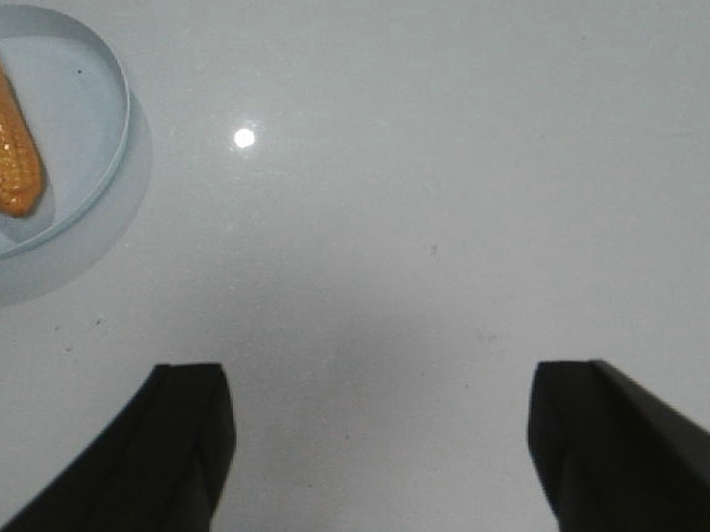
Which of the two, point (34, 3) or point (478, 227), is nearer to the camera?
point (478, 227)

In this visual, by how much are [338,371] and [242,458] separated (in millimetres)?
68

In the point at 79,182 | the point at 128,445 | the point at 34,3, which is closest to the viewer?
the point at 128,445

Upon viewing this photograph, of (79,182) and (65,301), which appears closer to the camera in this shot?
(65,301)

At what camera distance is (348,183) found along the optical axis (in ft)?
1.271

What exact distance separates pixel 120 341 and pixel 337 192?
0.154 meters

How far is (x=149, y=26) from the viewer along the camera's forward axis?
0.431 metres

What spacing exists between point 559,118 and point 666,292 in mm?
128

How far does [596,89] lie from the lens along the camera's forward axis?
0.407 m

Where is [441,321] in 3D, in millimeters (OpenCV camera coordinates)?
(50, 32, 357)

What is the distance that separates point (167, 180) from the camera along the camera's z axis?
0.390 metres

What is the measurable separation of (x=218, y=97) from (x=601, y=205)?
25.7 centimetres

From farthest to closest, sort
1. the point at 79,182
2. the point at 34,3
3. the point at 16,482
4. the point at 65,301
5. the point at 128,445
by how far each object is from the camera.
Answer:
1. the point at 34,3
2. the point at 79,182
3. the point at 65,301
4. the point at 16,482
5. the point at 128,445

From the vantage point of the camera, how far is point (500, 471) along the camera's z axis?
33.1 cm

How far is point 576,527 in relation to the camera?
9.0 centimetres

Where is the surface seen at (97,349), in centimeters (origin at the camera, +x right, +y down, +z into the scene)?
(-14.6, 4.7, 35.6)

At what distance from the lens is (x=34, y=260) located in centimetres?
37.5

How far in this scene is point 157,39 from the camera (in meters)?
0.427

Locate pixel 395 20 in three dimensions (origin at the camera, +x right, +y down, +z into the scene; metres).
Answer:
(0.028, -0.172, 0.429)

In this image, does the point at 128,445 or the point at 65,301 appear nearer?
the point at 128,445

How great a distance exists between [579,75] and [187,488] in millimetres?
401

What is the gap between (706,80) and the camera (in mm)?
408

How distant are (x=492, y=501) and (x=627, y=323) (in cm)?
12.7
